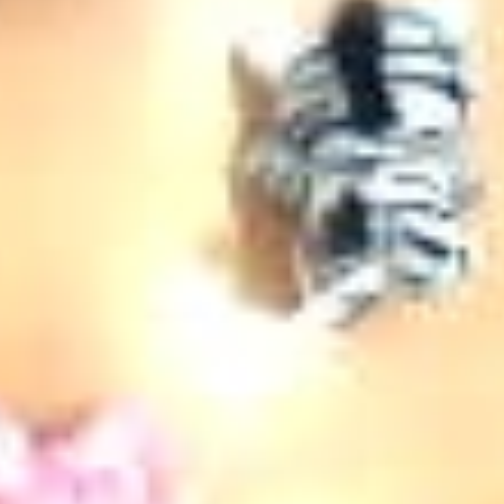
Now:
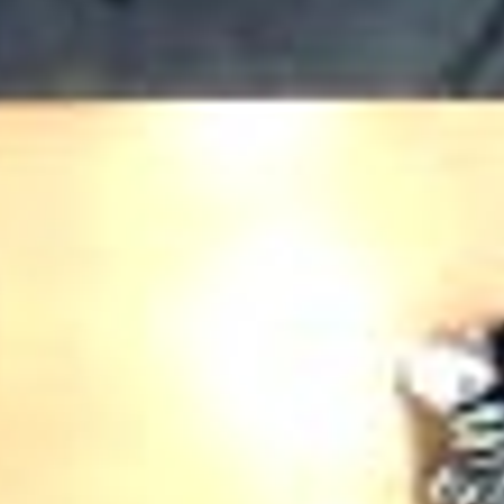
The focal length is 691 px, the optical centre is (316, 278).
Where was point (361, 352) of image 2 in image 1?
[201, 32]
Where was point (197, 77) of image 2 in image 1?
out of view
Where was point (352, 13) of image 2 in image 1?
out of view
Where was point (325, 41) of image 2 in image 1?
out of view
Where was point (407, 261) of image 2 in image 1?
out of view
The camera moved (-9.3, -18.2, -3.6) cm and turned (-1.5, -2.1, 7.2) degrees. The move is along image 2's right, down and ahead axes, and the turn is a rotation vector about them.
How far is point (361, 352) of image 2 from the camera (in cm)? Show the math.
Match in image 1: (201, 32)
Lens distortion: too large to triangulate
Depth by eye ≈ 38.3 cm
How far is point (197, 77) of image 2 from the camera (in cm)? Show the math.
Match in image 1: out of view, so can't triangulate
Depth by eye ≈ 111.2 cm
